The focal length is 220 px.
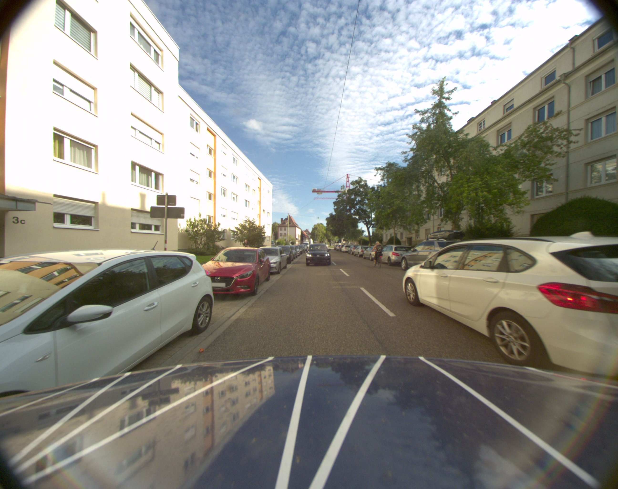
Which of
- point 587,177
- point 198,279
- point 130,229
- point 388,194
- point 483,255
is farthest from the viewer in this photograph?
point 388,194

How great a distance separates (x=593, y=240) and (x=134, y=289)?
16904 millimetres

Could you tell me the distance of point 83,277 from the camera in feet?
7.34

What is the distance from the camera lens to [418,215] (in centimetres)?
1604

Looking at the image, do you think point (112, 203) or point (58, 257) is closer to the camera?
point (58, 257)

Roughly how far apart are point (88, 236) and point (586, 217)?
2370cm

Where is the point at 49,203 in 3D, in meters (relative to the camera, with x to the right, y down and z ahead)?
(-10.56, -1.77, 8.79)

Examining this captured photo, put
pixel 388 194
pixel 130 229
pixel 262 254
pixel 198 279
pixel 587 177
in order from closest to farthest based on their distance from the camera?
pixel 198 279
pixel 262 254
pixel 130 229
pixel 587 177
pixel 388 194

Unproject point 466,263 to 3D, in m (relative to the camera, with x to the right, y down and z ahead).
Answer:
(2.53, 0.26, 3.50)

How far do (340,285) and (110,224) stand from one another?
12179 mm

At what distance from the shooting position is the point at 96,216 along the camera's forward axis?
1067cm

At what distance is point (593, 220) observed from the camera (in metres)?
10.2

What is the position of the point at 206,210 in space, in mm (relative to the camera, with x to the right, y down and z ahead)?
(-12026, -4196, 25258)

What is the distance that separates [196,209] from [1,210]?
16.7 m

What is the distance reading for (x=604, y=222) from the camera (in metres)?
9.99

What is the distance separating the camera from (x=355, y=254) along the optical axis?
28712mm

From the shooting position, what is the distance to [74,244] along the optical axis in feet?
31.7

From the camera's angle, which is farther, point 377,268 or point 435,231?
point 435,231

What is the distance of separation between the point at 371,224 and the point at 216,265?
38.0 metres

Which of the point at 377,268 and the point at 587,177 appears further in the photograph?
the point at 587,177

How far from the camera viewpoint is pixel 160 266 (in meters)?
3.16

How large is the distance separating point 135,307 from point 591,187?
24.6 meters

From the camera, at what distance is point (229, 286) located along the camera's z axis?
5854 mm
